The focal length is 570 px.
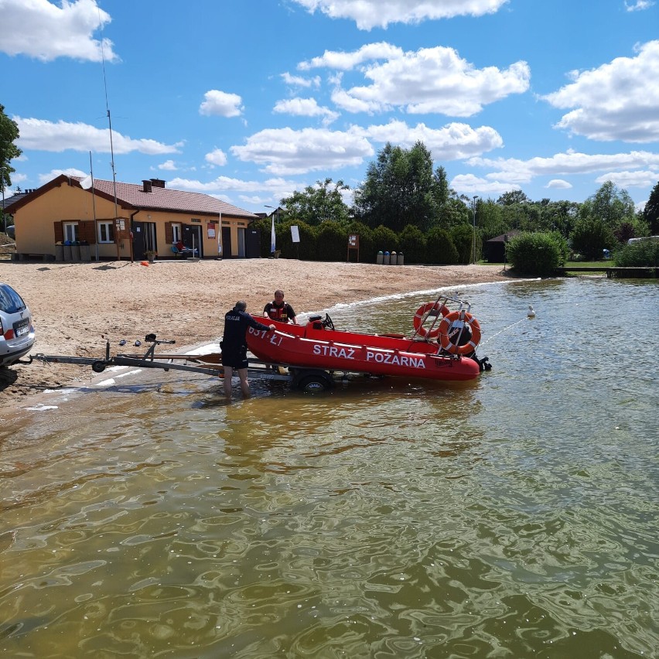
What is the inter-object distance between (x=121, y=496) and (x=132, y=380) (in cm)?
509

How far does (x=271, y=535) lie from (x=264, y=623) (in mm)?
1153

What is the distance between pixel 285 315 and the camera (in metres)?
11.1

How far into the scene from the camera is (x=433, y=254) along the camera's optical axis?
144ft

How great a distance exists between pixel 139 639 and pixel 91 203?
90.6ft

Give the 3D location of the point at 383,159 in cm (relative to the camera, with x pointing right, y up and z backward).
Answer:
(553, 1746, -5903)

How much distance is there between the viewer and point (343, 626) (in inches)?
157

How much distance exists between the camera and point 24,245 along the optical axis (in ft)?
97.7

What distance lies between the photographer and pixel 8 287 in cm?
942

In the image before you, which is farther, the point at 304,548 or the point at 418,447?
the point at 418,447

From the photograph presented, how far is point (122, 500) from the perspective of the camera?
5750mm

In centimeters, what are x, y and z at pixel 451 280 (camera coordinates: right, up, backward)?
(753, 303, -3547)

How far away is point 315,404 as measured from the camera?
9.40 m

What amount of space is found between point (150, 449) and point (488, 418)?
16.3 ft

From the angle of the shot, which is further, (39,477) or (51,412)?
(51,412)

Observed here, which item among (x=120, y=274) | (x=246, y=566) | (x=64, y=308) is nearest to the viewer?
(x=246, y=566)

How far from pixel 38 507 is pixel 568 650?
4.78 meters

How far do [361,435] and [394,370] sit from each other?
8.24 feet

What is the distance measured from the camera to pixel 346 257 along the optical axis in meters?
41.2

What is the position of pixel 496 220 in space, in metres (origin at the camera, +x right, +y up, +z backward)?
(22.99, 15.10, -79.19)

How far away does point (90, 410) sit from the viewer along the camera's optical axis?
8734 millimetres

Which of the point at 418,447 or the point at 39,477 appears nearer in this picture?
the point at 39,477

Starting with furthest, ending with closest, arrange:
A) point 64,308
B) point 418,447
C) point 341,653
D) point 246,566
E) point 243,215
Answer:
point 243,215
point 64,308
point 418,447
point 246,566
point 341,653
